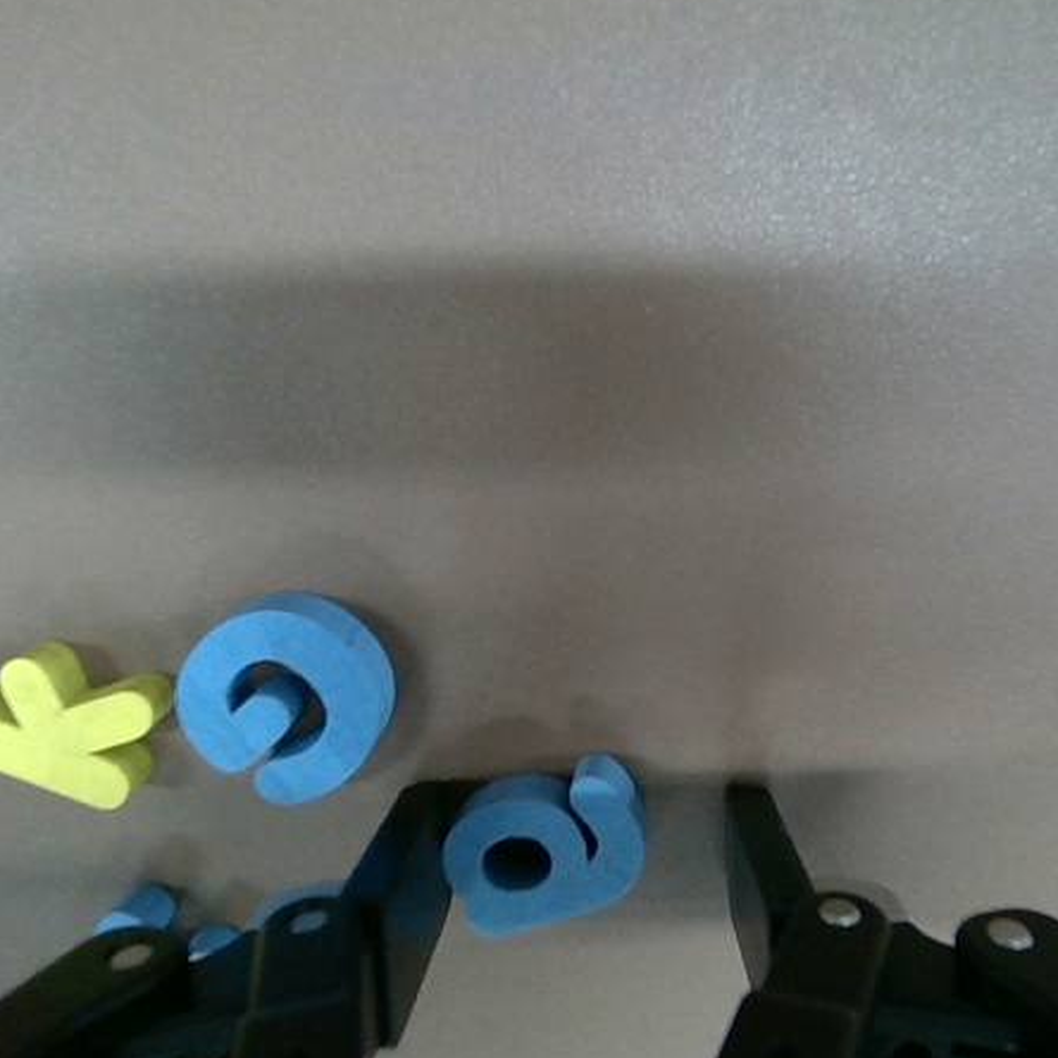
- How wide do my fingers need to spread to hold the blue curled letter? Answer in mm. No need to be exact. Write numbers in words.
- thirty-three millimetres
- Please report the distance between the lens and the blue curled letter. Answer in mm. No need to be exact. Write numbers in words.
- one hundred forty-six millimetres
